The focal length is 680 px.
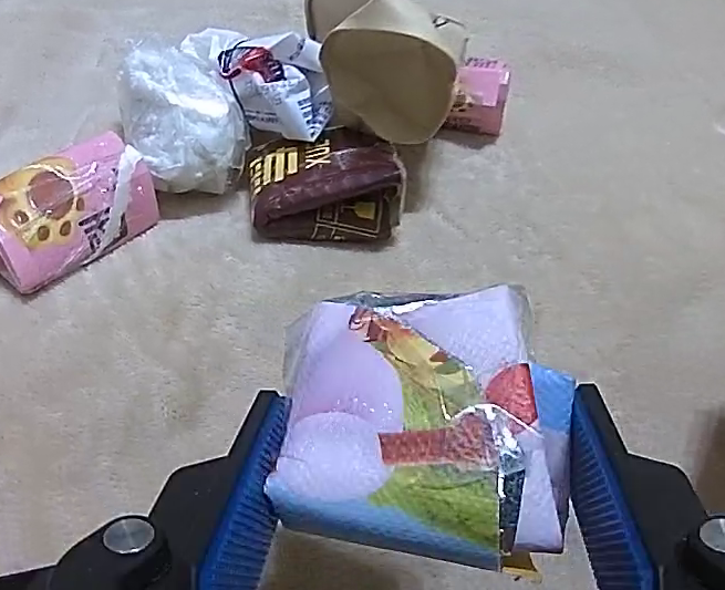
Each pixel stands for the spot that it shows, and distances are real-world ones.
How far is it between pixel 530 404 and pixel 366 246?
0.14 m

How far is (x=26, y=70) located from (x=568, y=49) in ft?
0.98

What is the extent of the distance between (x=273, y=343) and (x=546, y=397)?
11.0 cm

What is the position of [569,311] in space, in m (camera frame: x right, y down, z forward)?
(0.071, 0.006, 0.229)

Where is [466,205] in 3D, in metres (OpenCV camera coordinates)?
(0.040, -0.035, 0.263)

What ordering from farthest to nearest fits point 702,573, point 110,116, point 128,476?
point 110,116, point 128,476, point 702,573

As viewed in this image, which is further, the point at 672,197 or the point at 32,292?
the point at 672,197

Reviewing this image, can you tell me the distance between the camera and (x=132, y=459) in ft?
0.58

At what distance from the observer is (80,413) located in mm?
179

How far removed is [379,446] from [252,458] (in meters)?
0.02

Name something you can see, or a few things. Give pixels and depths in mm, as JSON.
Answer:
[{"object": "pink box", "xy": [59, 210], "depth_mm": 203}, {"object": "crumpled brown paper bag", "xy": [391, 61], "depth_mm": 224}, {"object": "white plastic bag", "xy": [180, 116], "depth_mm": 226}, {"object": "brown wrapper", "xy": [324, 194], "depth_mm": 229}]

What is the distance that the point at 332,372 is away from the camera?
115mm

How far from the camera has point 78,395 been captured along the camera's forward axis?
0.18m

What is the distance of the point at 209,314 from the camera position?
20.9 cm

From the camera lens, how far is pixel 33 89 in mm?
272

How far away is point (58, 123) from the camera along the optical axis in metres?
0.26

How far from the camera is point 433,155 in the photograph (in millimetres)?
286

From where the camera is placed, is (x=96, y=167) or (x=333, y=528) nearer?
(x=333, y=528)
